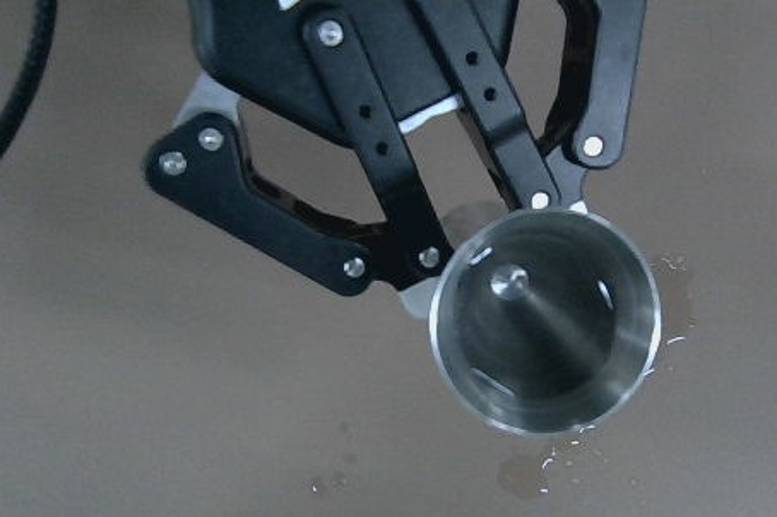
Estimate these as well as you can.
1. Does a 10 cm opening suffice to grasp the metal jigger across its width?
A) No
B) Yes
B) Yes
